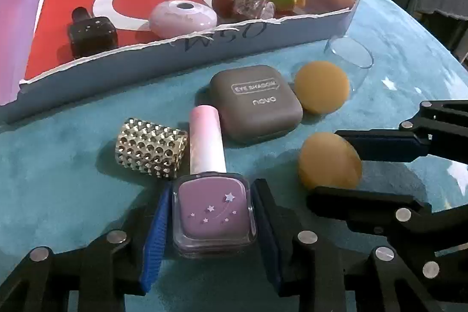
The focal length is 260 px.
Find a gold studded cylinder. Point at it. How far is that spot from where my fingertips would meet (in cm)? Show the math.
Where the fingertips would meet: pixel (209, 188), depth ≈ 13.1 cm
Gold studded cylinder: pixel (152, 148), depth ≈ 12.0 cm
Forward = object depth - fingertip depth = 12.0 - 13.1 = -1.1 cm
Right of the fingertips ≈ -2.7 cm
Down from the fingertips ≈ -2.1 cm
Distance = √(forward² + right² + down²) = √((-1.1)² + (-2.7)² + (-2.1)²) = 3.6 cm
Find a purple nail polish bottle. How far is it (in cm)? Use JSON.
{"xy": [213, 220], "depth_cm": 10.2}
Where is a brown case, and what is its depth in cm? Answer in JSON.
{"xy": [258, 108], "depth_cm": 14.2}
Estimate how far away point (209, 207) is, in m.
0.10
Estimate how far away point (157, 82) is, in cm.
17.0
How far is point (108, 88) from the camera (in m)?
0.16
